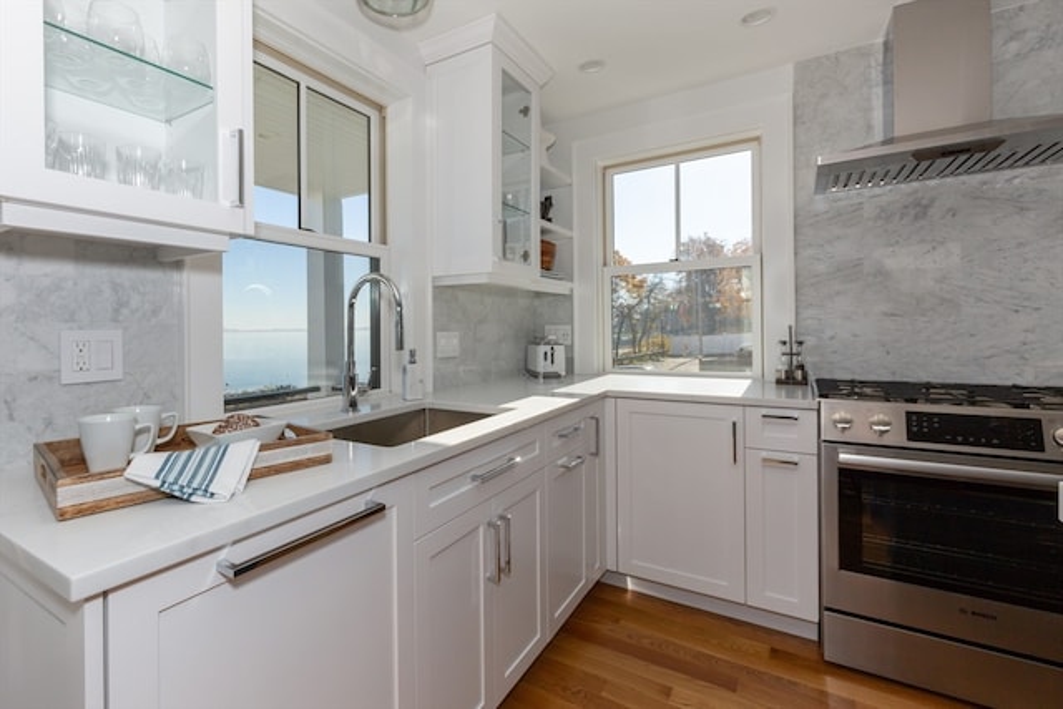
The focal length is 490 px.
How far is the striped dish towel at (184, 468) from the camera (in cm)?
82.8
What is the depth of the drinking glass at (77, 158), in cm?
95.0
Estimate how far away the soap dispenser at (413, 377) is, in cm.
196.7
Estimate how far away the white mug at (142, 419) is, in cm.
98.6
